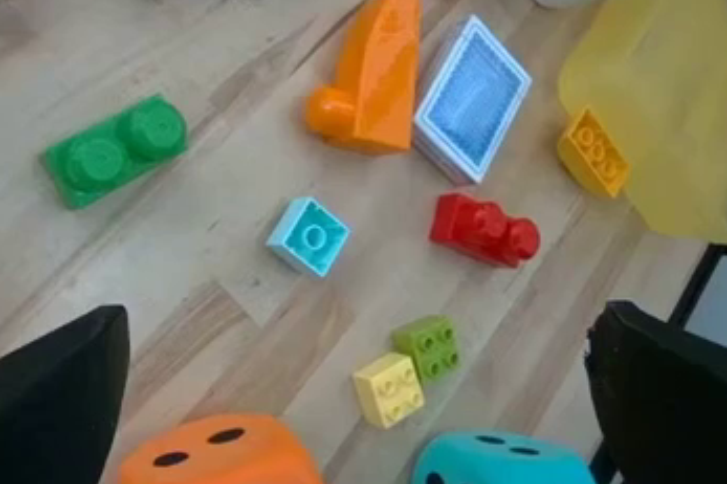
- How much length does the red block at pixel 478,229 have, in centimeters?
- Roughly 6.6 cm.
